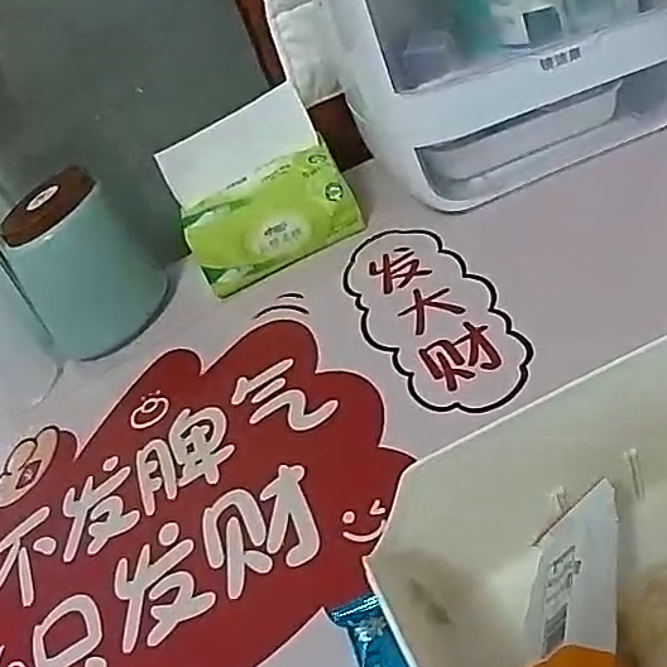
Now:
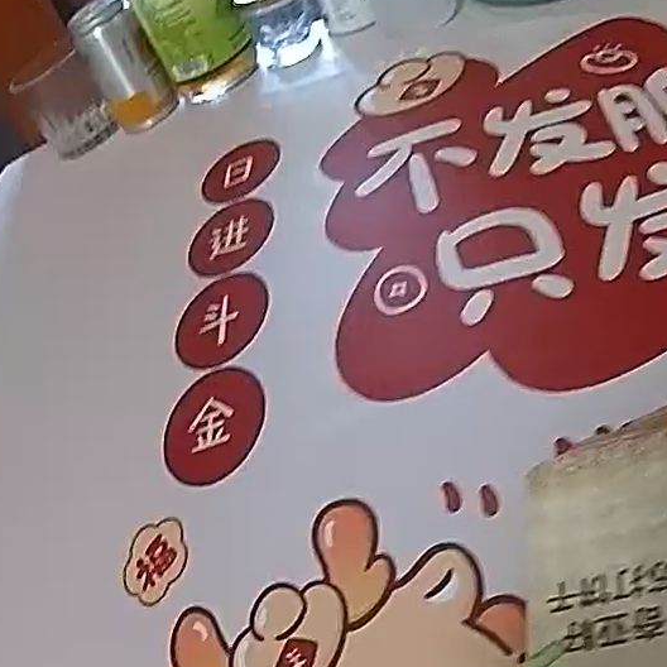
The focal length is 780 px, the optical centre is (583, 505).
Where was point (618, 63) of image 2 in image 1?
[154, 414]
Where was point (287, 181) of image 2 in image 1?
out of view
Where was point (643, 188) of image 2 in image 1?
[153, 555]
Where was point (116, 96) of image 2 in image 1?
out of view
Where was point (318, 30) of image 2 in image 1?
out of view
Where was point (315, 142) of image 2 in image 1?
out of view
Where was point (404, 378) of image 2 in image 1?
out of view
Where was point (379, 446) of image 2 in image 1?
out of view
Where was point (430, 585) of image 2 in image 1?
out of view
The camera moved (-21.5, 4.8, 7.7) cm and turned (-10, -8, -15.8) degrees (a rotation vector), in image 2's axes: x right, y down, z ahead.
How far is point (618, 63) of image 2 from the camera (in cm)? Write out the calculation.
Match in image 1: (154, 414)
Lens distortion: too large to triangulate
Depth by eye: about 41.9 cm
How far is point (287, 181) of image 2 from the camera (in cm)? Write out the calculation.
Match in image 1: out of view, so can't triangulate
Depth by eye: about 40.6 cm
